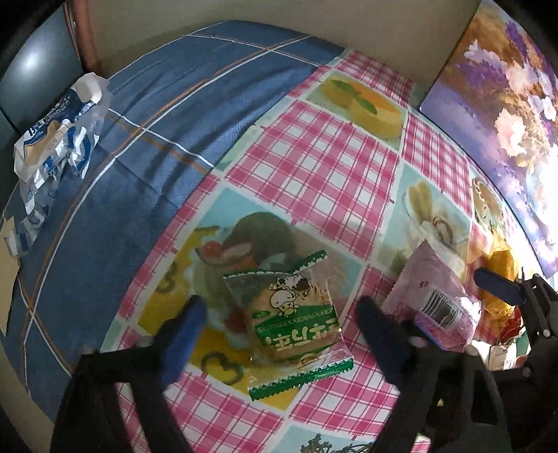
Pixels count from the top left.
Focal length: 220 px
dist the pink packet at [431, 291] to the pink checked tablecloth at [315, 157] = 0.136 metres
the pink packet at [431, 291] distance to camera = 0.113 metres
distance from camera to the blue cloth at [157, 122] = 0.170 metres
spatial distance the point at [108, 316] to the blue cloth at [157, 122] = 0.177 metres
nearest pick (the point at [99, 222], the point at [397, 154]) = the point at [99, 222]
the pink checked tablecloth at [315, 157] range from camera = 0.173 metres
